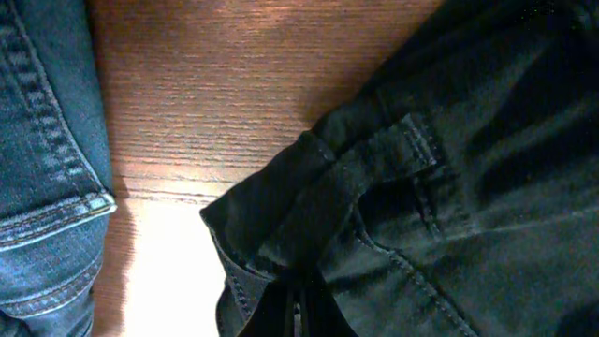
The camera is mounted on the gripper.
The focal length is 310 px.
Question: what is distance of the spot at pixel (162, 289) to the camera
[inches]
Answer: 6.7

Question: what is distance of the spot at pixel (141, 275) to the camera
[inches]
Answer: 6.6

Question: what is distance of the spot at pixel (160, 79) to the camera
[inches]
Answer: 4.9

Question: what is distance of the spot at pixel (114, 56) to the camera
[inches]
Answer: 4.9

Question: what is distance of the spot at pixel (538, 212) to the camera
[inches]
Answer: 4.4

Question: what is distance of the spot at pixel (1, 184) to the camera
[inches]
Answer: 4.6

